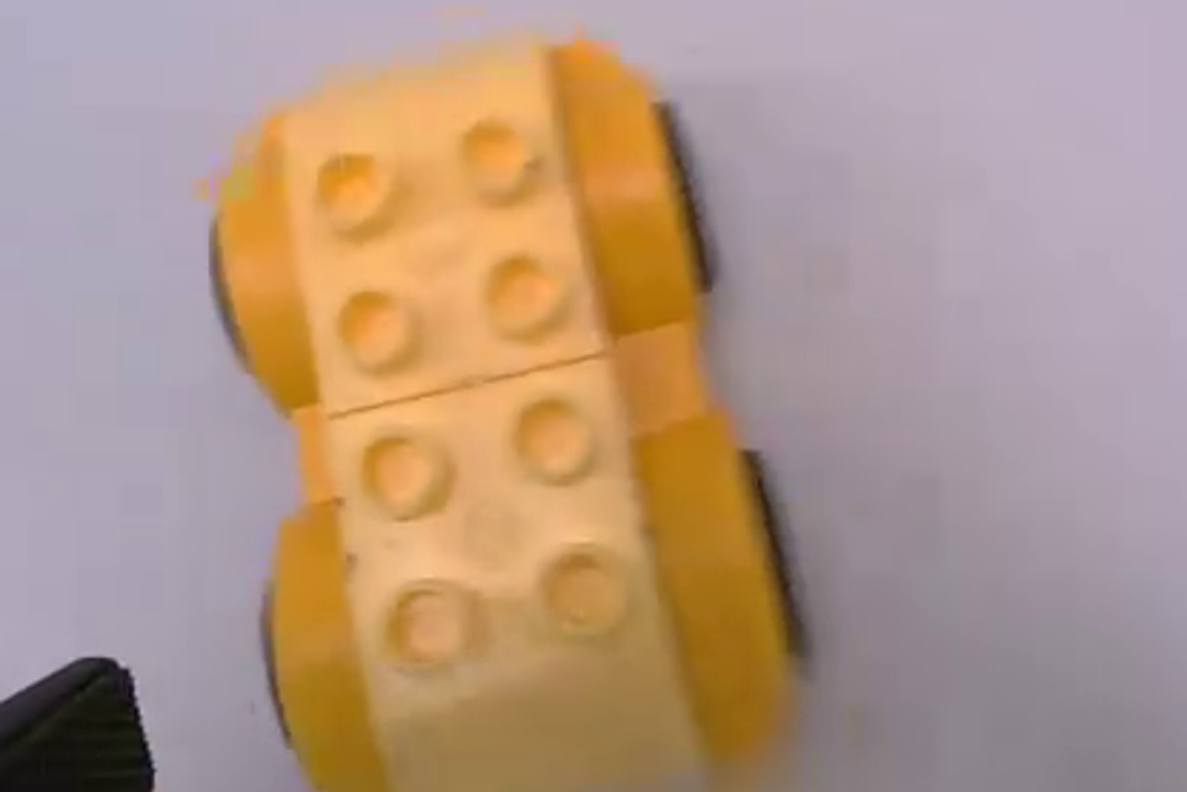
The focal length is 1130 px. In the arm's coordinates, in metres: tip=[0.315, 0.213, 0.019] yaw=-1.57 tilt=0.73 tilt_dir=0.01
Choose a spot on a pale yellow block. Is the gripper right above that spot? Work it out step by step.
Pale yellow block: at (516, 647)
Where the gripper would land: (681, 700)
Gap right in the image ≈ -0.017 m
Gap up in the image ≈ 0.006 m
Image right, in the arm's axes = (cos(yaw), sin(yaw)) = (cos(-1.57), sin(-1.57)) = (0.001, -1.000)
Image up, in the arm's axes = (-sin(yaw), cos(yaw)) = (1.000, 0.001)
Move = gap right · image right + gap up · image up = -0.017 · (0.001, -1.000) + 0.006 · (1.000, 0.001) = (0.006, 0.017) m
Target = tip + move = (0.315, 0.213) + (0.006, 0.017) = (0.321, 0.230) m
Distance to move = √(0.006² + 0.017²) = 0.018 m
Lined up (within 0.02 m)? 0.018 < 0.02, so yes
